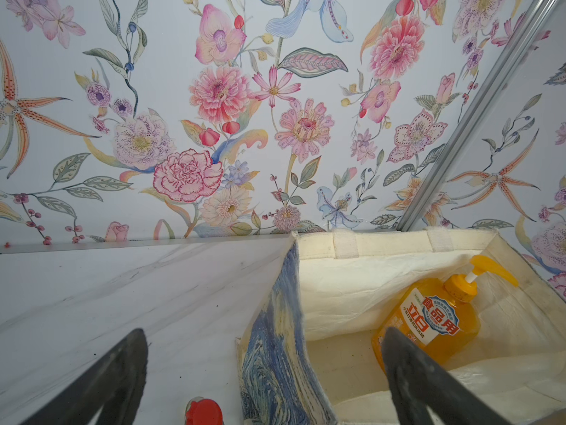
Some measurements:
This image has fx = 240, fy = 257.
Query: For the log: distance between point (x=427, y=26) and point (x=415, y=29)? (in m) Roughly is fine. Format: JSON
Result: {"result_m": 0.03}
Query: Range to point (x=338, y=258)? (in m) Roughly is fine. Format: JSON
Result: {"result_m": 0.29}
Query: What is the distance between the camera and point (x=415, y=29)? (in m) Roughly is fine. Format: JSON
Result: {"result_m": 0.53}
Query: is the camera less than 0.3 meters away from point (x=427, y=26)
Format: JSON
Result: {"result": false}
Query: Is the separation between point (x=140, y=268) and the camera under 1.2 meters? Format: JSON
Result: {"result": true}
Query: Which one is closer up, point (x=26, y=369) or point (x=262, y=244)? Format: JSON
Result: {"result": "point (x=26, y=369)"}
Query: How far apart, point to point, are point (x=262, y=244) and point (x=167, y=187)? (in m) Roughly is fine. Format: JSON
Result: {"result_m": 0.28}
Query: If I'm looking through this camera, how far away is point (x=167, y=187)? (in m) Roughly is fine. Format: JSON
Result: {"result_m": 0.53}
